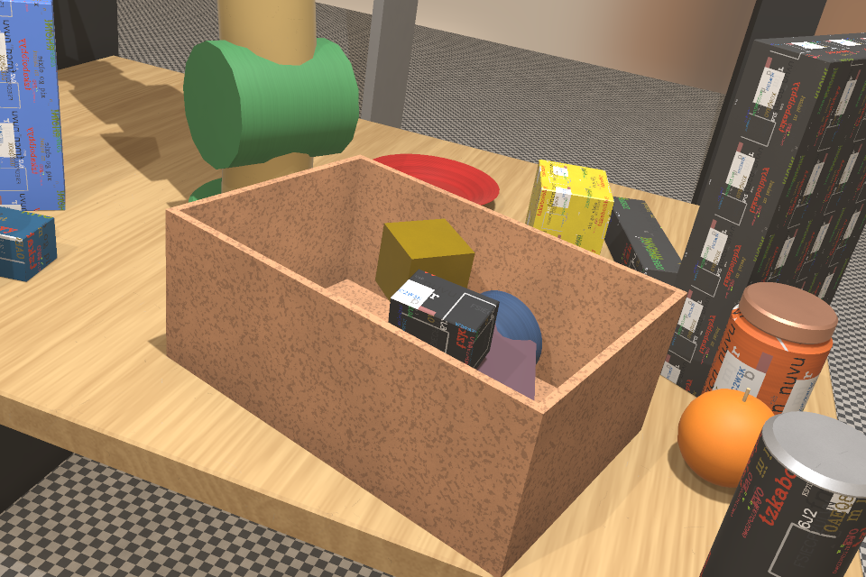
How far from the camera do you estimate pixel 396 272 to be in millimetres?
593

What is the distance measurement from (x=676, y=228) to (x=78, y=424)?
0.711m

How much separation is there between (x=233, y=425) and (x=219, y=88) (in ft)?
0.983

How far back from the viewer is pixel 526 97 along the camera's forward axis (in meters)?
4.062

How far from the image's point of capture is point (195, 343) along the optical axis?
1.940 ft

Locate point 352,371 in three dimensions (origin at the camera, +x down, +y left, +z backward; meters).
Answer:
(0.050, 0.049, -0.499)

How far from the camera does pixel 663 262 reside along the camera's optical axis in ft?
2.644

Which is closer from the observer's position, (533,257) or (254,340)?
(254,340)

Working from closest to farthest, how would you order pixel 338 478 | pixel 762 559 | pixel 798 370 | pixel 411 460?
pixel 762 559 < pixel 411 460 < pixel 338 478 < pixel 798 370

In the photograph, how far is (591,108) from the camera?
13.337 feet

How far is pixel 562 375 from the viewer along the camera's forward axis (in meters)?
0.647

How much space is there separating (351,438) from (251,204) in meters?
0.204

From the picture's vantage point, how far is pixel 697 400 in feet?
1.896

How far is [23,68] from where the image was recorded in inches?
28.59

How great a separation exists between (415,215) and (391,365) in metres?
0.235

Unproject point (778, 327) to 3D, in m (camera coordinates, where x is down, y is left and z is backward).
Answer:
(0.027, -0.239, -0.574)

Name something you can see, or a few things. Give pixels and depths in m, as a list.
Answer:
- block [421, 253]: 0.576 m
